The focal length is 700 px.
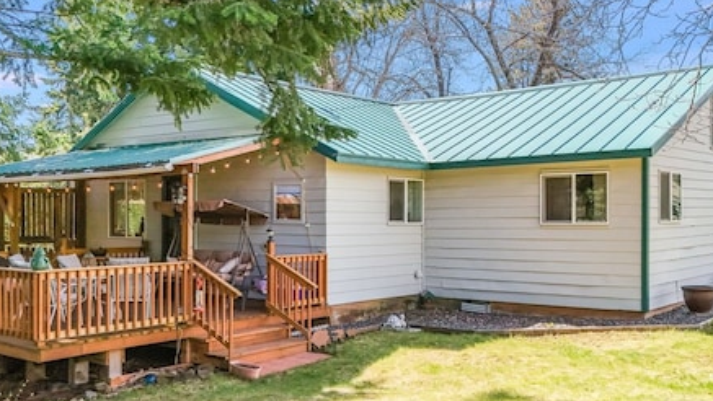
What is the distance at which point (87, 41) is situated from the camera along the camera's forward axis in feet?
26.3

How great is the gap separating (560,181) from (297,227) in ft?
14.9

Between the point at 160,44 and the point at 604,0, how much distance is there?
3.69 metres

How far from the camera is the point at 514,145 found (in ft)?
41.2

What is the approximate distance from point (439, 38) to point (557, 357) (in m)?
17.5

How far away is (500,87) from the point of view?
1008 inches

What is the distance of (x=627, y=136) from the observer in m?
11.5

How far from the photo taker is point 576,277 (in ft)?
39.2

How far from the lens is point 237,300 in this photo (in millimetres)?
11851

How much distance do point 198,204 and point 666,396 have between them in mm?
7008

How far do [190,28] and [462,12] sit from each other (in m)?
18.7

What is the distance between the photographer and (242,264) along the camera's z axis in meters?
11.3

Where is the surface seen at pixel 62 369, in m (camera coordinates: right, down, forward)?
(-3.69, 2.12, 8.60)

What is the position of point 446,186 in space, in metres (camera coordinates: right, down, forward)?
(1.67, -0.26, 13.33)

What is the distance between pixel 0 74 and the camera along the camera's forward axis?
8961 mm

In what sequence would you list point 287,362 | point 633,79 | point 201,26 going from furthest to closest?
point 633,79 > point 287,362 > point 201,26

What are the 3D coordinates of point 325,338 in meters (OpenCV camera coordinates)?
(-0.45, 2.01, 10.18)

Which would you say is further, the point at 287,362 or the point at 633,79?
the point at 633,79

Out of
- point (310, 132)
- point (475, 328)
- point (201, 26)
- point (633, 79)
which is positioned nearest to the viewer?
point (201, 26)

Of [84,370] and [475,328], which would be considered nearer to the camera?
[84,370]

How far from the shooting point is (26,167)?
1164 centimetres

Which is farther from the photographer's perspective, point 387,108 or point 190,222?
point 387,108

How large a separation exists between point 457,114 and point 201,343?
332 inches
